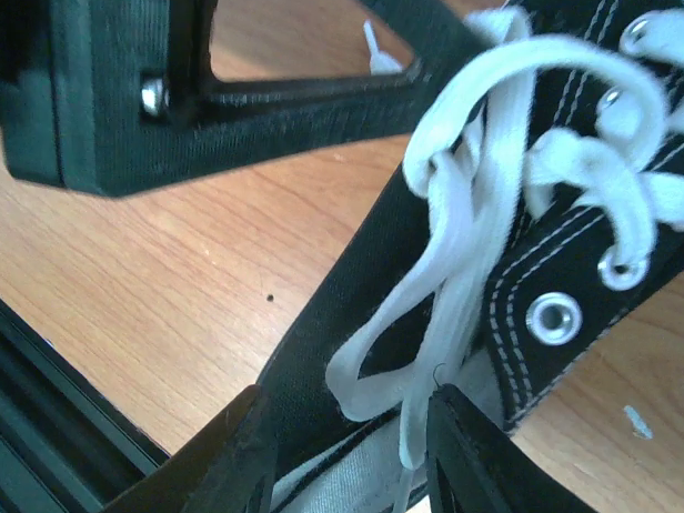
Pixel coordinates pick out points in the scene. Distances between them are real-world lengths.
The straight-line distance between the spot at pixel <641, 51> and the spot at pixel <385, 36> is 8.6 centimeters.
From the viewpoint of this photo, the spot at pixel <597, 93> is 10.4 centimeters away.
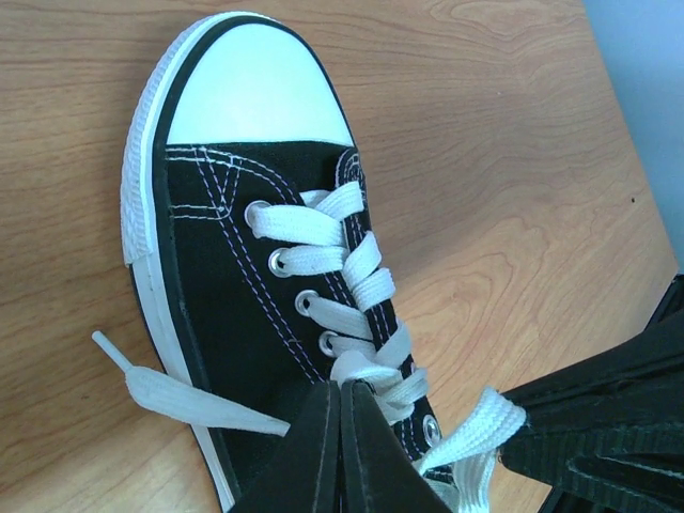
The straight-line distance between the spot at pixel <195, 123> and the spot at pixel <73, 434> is 10.1 centimeters.
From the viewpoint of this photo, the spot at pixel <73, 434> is 12.4 centimeters away.
